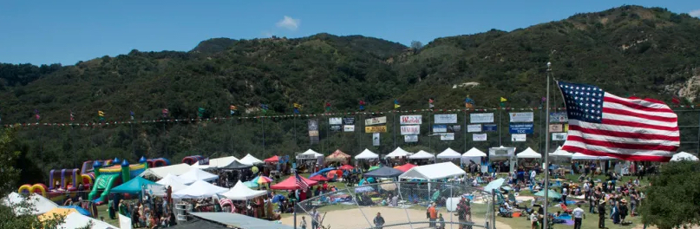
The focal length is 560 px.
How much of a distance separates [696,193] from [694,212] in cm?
62

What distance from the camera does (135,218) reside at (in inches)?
843

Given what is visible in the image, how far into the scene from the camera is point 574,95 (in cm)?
1123

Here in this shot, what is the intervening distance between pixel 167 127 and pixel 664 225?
47369mm

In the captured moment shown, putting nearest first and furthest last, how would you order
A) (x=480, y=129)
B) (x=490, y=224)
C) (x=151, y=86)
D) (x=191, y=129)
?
(x=490, y=224), (x=480, y=129), (x=191, y=129), (x=151, y=86)

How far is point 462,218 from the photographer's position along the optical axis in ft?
36.2

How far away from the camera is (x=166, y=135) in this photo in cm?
4962

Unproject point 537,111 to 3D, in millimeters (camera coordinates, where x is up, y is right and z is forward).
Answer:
(260, 16045, 48312)

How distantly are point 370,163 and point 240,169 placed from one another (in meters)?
9.70

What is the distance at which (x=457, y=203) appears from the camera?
11125 mm

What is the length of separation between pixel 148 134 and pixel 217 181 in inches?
848

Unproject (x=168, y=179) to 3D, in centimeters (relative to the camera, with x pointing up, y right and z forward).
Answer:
(-281, -777, 2417)

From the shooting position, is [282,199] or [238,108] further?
[238,108]

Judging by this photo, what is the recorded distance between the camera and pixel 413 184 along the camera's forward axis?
12594 mm

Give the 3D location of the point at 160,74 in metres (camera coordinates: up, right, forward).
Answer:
(5.26, -24.77, 73.56)

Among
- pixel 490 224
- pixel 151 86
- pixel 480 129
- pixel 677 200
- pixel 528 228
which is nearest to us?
pixel 490 224

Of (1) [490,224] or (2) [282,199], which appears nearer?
(1) [490,224]

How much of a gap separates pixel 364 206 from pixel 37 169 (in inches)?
1240

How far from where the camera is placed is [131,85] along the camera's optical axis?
6944cm

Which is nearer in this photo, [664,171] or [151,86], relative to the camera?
[664,171]

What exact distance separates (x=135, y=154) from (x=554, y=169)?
31.2 metres

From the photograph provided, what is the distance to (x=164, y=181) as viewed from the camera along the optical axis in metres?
24.1

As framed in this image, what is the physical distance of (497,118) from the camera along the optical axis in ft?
157
